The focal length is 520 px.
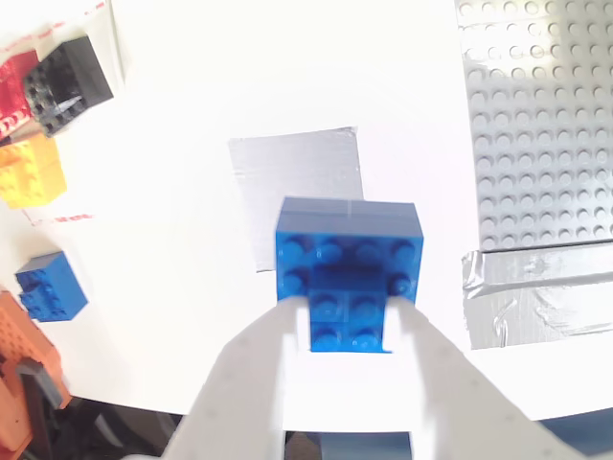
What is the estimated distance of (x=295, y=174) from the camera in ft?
0.670

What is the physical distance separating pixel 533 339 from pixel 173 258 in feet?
0.566

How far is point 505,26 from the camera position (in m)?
0.161

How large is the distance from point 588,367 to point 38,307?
0.289 meters

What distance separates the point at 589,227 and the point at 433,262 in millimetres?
68

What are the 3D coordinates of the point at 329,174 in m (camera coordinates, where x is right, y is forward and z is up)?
(0.002, 0.201, 0.013)

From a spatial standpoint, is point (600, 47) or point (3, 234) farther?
point (3, 234)

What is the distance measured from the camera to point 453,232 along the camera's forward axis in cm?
20.1

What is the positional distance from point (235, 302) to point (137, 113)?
0.322 feet

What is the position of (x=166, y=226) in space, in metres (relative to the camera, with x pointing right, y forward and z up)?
(-0.072, 0.230, -0.009)

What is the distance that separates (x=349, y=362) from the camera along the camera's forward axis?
0.793 ft

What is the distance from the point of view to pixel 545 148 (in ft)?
0.579

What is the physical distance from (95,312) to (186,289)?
7.4 cm

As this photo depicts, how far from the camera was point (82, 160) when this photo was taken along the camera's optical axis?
0.225 m

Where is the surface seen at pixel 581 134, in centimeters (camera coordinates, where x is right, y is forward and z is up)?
(9.6, 16.9, 2.7)

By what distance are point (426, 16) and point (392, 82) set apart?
0.028 m

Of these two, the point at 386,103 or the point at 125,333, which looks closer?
the point at 386,103

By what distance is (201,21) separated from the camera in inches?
7.27

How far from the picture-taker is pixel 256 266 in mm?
228

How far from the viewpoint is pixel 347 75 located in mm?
184

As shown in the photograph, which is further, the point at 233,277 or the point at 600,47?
the point at 233,277
